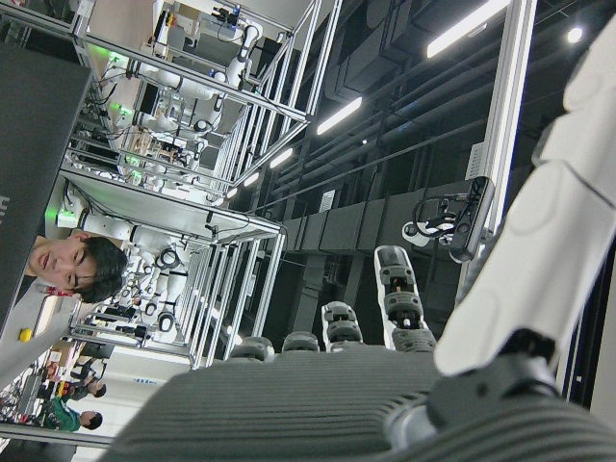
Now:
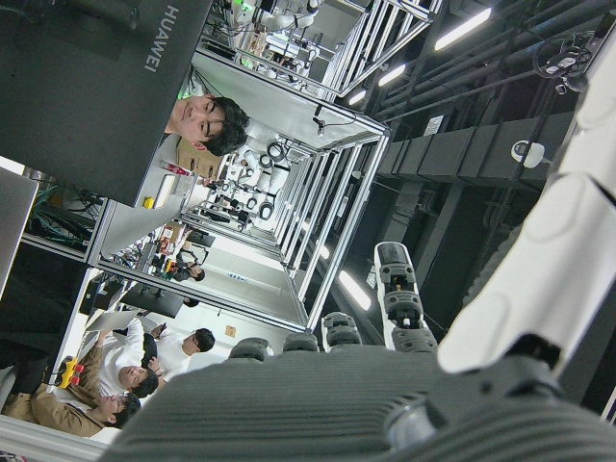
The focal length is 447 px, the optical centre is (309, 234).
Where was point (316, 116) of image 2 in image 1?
[208, 223]
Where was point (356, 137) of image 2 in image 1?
[253, 233]
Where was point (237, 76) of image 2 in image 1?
[118, 190]
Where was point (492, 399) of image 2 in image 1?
on the gripper
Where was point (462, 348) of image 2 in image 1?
on the gripper
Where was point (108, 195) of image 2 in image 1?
out of view
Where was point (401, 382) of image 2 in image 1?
on the gripper
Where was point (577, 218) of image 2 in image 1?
moved
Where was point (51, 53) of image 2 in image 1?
out of view
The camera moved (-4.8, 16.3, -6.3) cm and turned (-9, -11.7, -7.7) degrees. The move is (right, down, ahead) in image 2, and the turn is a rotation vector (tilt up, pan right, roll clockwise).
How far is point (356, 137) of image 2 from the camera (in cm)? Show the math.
In image 1: (253, 233)
Lens distortion: small
Without the rotation = (253, 233) rotated by (9, 11.7, 7.7) degrees = (350, 161)
Parallax in y = 161 - 137 = 24 px
Pixels from centre = 161 - 234 = -73 px
Depth = (focal length * move down - pixels from centre * move ahead) / parallax = (447 * 16.3 - (-73) * (-6.3)) / 24 = (7286.1 - 459.9) / 24 = 6826.2 / 24 = 284.4 cm
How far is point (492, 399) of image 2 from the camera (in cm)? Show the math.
In image 1: it moves with the camera, so can't triangulate
Estimated depth: about 9.0 cm
